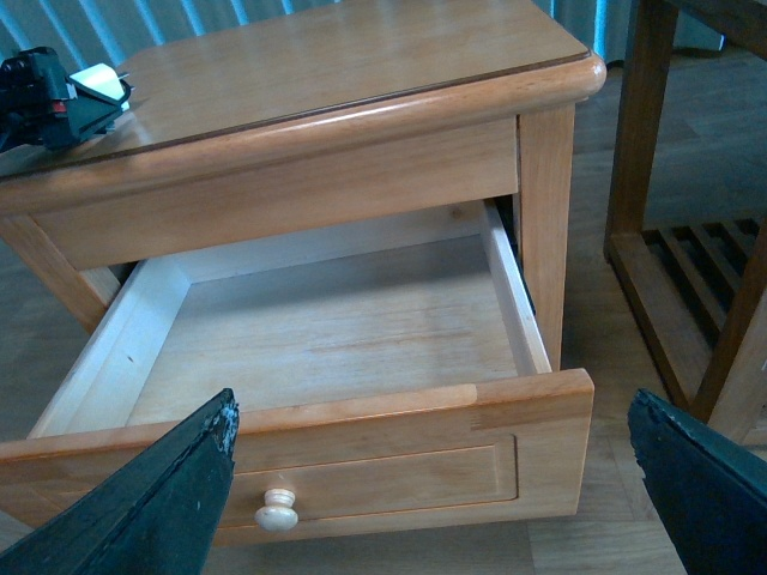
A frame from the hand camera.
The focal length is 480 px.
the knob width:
22 millimetres
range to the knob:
273 millimetres
